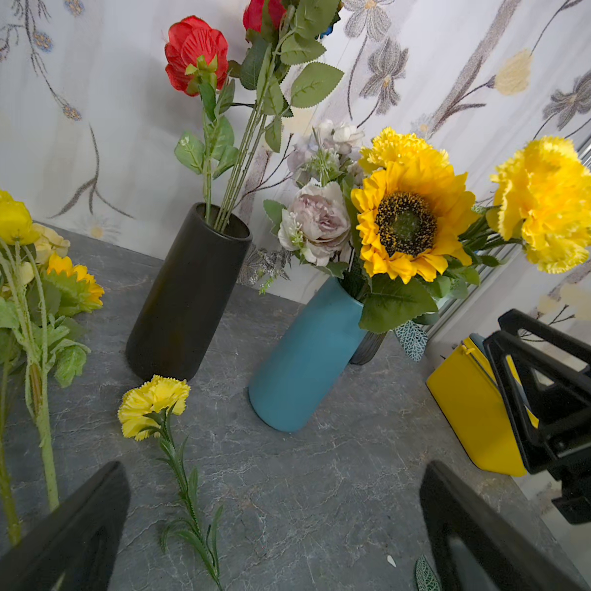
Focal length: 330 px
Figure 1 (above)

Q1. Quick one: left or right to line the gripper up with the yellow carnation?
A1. right

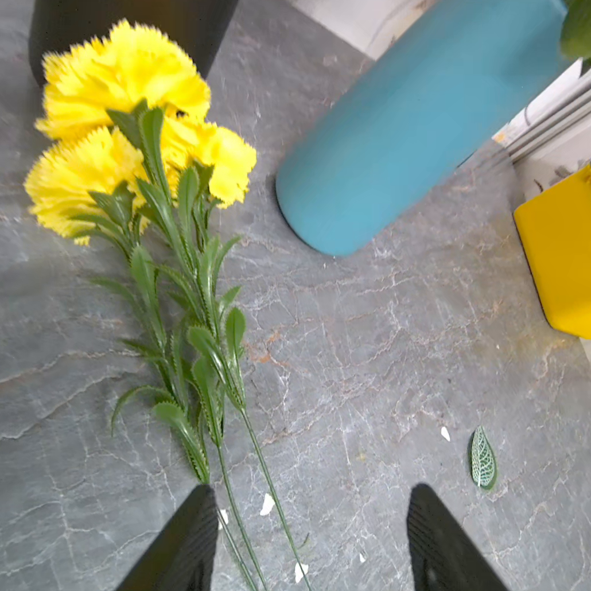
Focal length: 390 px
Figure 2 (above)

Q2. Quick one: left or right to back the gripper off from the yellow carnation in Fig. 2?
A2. right

